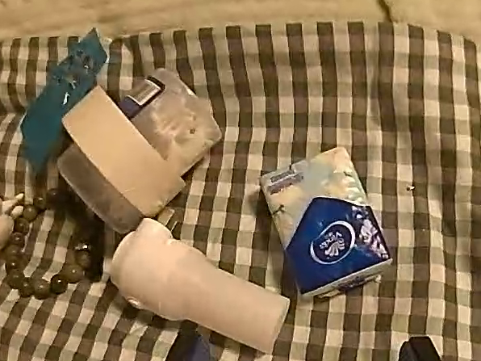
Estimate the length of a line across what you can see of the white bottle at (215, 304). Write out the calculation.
Physical size ≈ 9.8 cm
Edge pixels: (117, 247), (275, 340)
Size in the image = √((275 − 117)² + (340 − 247)²) = 183 px
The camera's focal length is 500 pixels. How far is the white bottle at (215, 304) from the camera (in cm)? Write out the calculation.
Distance = focal length × physical size ÷ size in the image = 500 × 9.8 ÷ 183 = 26.8 cm
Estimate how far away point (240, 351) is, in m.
0.260
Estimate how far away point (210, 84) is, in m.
0.304
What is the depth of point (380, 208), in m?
0.281
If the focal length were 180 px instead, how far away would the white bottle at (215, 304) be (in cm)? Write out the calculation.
Distance = focal length × physical size ÷ size in the image = 180 × 9.8 ÷ 183 = 9.6 cm
